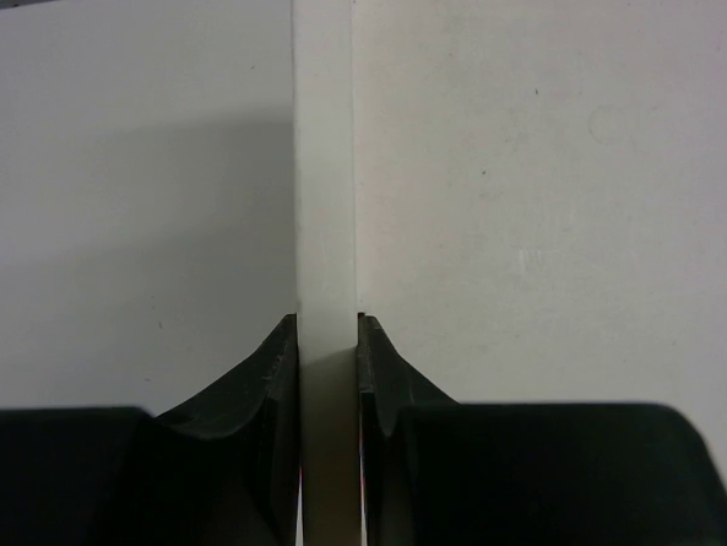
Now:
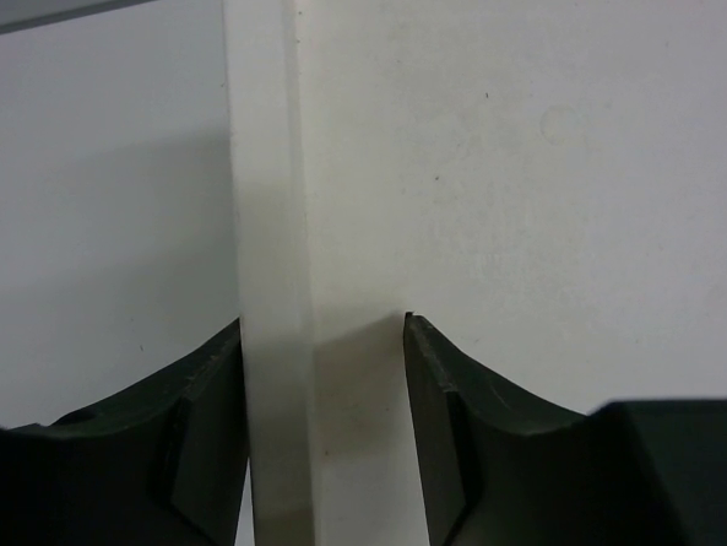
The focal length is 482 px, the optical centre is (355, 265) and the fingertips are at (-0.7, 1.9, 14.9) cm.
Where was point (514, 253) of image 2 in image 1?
[557, 250]
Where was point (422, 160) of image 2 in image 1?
[470, 154]
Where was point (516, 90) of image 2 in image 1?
[566, 87]
